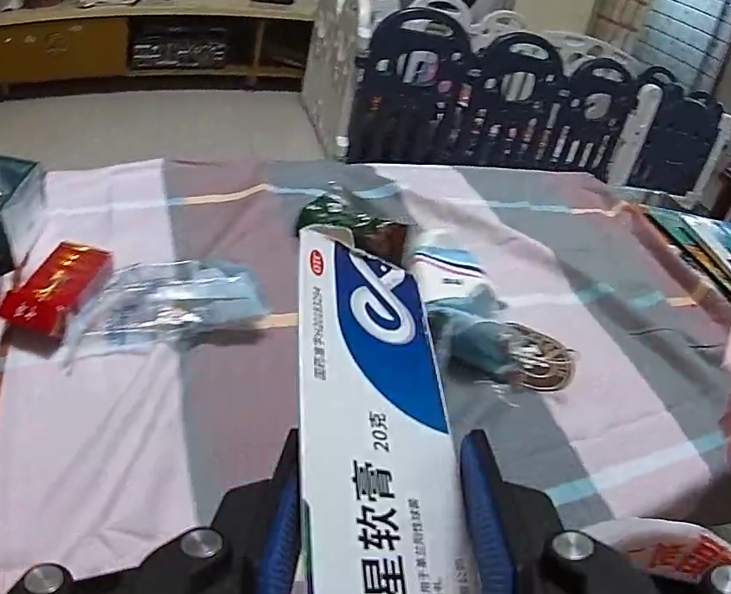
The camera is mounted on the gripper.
(1) The spot at pixel <588, 505> — depth? Answer in centimetres. Number only.
Solution: 33.6
(2) What distance separates the spot at pixel <466, 176> from the camera? Answer in centimetres. Number only.
Solution: 74.6
(3) From the camera's point of view, which is nearer: the spot at pixel <277, 314> or the spot at pixel <209, 187>?
Solution: spot at pixel <277, 314>
(4) Which object lies further away from the lens, the spot at pixel <648, 494> or the spot at pixel <531, 516>?
Solution: spot at pixel <648, 494>
(5) Estimate the distance that separates the spot at pixel <588, 505> and the spot at pixel <209, 187>. Answer in centimetres. Number only.
Solution: 49.6
(6) Estimate how far the spot at pixel <277, 314> lies from the spot at pixel <648, 494> in the physical scene. Answer in centimetres. Number only.
Solution: 33.3
(7) Where along the depth axis is the spot at pixel <487, 31>, counting from the camera? Answer in centimetres. Number only.
Solution: 226.6
(8) How distant is the spot at pixel <487, 31> from the spot at pixel <466, 176>? Answer in centimetres. Number only.
Solution: 192.0
